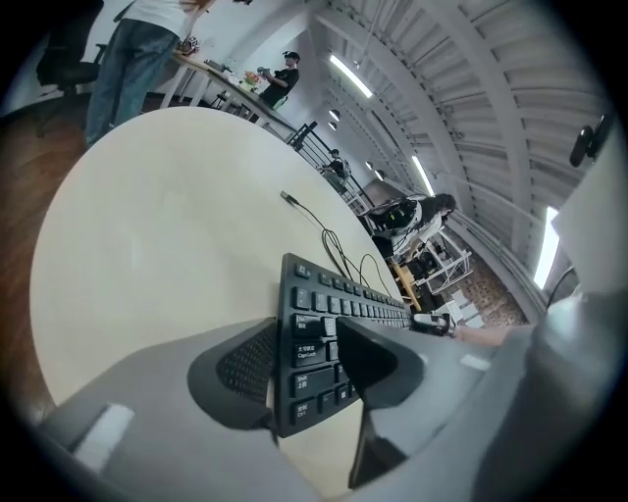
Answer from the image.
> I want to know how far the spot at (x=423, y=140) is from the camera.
About 93.5 inches.
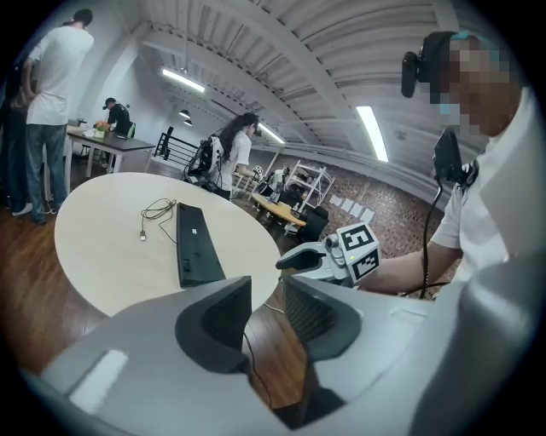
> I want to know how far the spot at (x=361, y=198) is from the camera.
About 90.2 inches.
